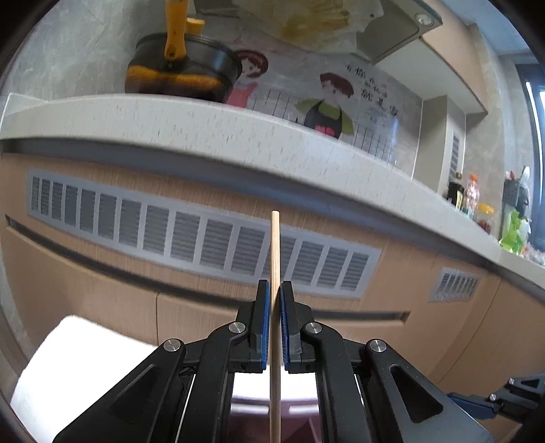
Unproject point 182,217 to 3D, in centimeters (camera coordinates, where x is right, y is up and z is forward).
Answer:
(-10.2, 1.4, 22.0)

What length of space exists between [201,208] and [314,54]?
2.978ft

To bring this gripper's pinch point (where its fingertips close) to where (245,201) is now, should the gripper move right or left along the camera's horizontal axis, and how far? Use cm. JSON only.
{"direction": "left", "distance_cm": 3.1}

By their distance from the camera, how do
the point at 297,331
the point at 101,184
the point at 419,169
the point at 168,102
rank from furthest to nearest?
the point at 419,169 > the point at 101,184 > the point at 168,102 > the point at 297,331

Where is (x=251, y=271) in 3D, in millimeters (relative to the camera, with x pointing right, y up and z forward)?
(-26, -49, 248)

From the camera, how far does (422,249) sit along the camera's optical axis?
0.952 feet

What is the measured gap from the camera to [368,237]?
26.4cm

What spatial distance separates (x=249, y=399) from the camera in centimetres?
13.3

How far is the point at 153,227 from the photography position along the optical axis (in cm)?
21.6

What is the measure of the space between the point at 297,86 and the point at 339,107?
19.8 centimetres

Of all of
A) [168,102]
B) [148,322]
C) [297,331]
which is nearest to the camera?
[297,331]

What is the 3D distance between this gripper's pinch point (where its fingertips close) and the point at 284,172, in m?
0.118

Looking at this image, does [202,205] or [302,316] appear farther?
[202,205]

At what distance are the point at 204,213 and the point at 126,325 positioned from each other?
0.224m

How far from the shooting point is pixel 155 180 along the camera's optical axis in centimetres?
20.5

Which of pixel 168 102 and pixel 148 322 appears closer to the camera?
pixel 168 102

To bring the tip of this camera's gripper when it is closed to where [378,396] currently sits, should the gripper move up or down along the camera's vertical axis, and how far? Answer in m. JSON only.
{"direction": "down", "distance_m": 0.019}

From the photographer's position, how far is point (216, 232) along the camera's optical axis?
9.06 inches

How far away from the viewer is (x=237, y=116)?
18.1cm

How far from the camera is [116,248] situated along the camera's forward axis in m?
0.213

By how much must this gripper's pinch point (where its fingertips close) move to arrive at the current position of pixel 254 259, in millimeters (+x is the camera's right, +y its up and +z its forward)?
(-21, 1, 115)

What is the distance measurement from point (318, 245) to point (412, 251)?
174 millimetres

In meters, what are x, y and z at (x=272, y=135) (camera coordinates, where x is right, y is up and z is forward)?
(-0.001, 0.093, 0.191)

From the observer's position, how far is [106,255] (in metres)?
0.212

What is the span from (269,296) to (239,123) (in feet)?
0.524

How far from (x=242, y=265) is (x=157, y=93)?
400 millimetres
